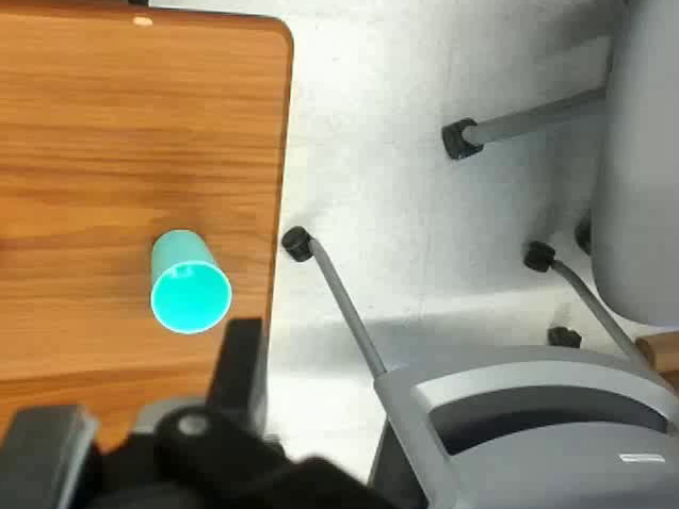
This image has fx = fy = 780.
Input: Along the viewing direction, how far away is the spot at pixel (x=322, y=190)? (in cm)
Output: 133.8 cm.
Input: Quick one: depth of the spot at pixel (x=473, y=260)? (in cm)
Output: 147.9 cm.
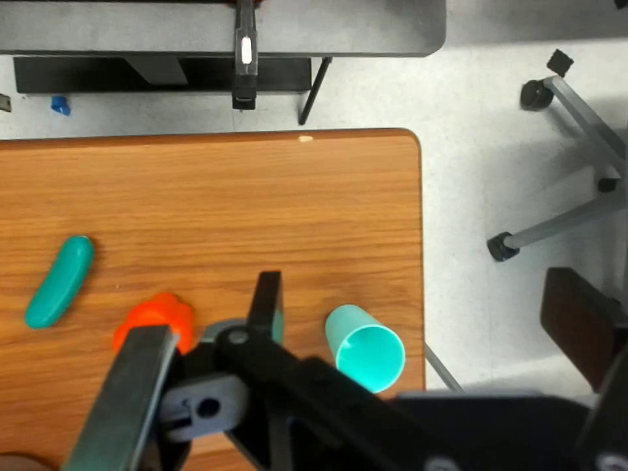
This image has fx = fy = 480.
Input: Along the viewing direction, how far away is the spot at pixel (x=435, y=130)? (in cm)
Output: 113.2 cm.
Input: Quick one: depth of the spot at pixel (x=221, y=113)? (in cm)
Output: 103.9 cm.
